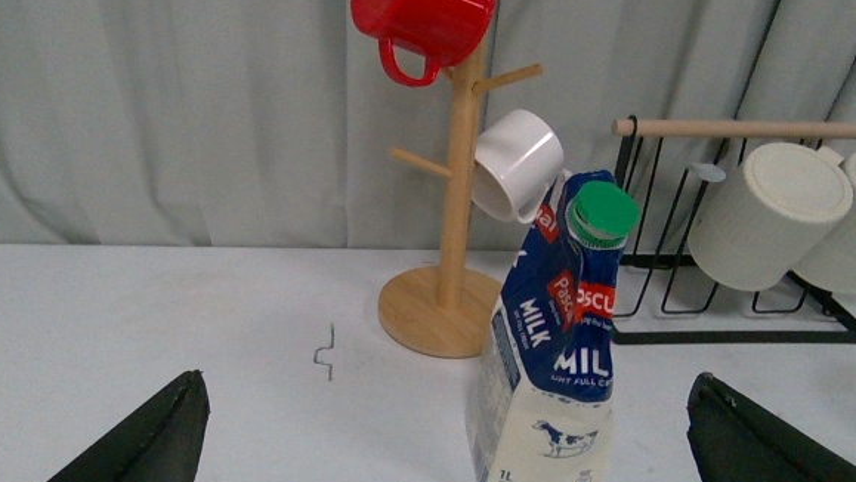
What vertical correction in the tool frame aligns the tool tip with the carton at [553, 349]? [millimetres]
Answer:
down by 114 millimetres
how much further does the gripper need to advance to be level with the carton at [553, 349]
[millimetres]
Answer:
146 millimetres
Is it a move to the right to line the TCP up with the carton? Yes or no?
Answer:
yes
